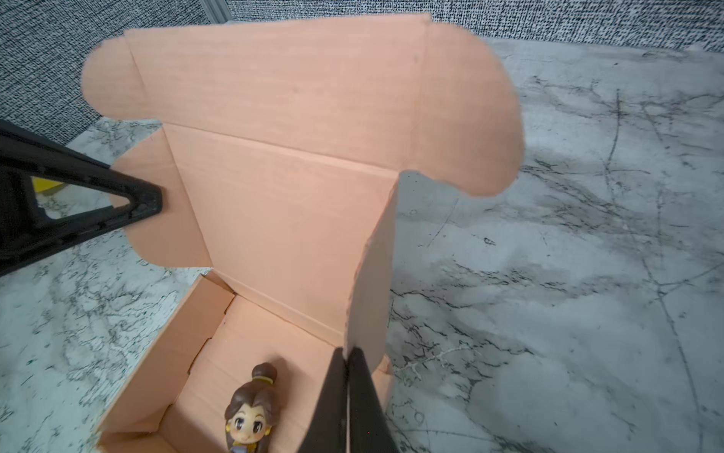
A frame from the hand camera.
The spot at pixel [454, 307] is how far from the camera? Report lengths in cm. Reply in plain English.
The spot at pixel [454, 307] appears at a camera distance of 19.4 centimetres.
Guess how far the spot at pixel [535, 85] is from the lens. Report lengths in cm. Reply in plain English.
Looking through the camera, the spot at pixel [535, 85] is about 28.8 centimetres away.
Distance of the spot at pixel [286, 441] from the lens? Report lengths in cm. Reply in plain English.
From the lens, the spot at pixel [286, 441] is about 16.8 centimetres away.
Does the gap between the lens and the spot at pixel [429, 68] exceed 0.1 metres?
nope
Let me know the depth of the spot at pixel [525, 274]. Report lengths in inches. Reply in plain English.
The spot at pixel [525, 274] is at a depth of 7.7 inches.
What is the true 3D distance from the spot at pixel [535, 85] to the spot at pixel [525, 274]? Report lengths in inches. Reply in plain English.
Measured point to point, the spot at pixel [535, 85] and the spot at pixel [525, 274] are 8.4 inches apart.
